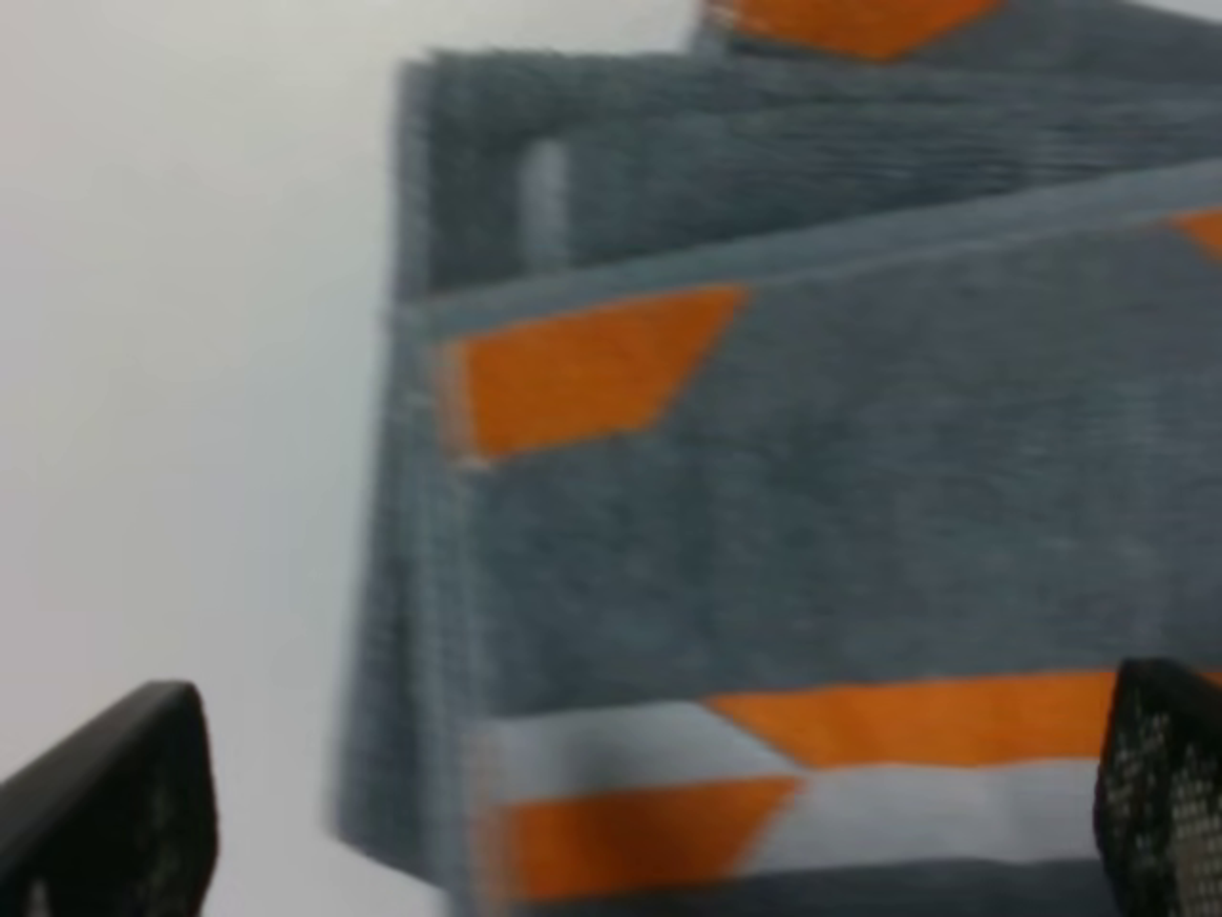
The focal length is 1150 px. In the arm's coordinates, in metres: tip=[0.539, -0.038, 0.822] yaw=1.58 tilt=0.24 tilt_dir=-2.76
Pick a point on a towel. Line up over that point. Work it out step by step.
Towel: pixel (804, 480)
Spot straight below the gripper: (677, 554)
Gap right in the picture: about 0.022 m
Gap up in the picture: about 0.014 m
Picture right, in the arm's axes = (cos(yaw), sin(yaw)) = (cos(1.58), sin(1.58)) = (-0.009, 1.000)
Picture up, in the arm's axes = (-sin(yaw), cos(yaw)) = (-1.000, -0.009)
Move = gap right * picture right + gap up * picture up = 0.022 * (-0.009, 1.000) + 0.014 * (-1.000, -0.009) = (-0.014, 0.022) m
Goal = tip + move = (0.539, -0.038) + (-0.014, 0.022) = (0.525, -0.016) m
Distance to move = sqrt((-0.014)^2 + 0.022^2) = 0.026 m
Lined up to begin with (within 0.02 m)? 0.026 >= 0.02, so no
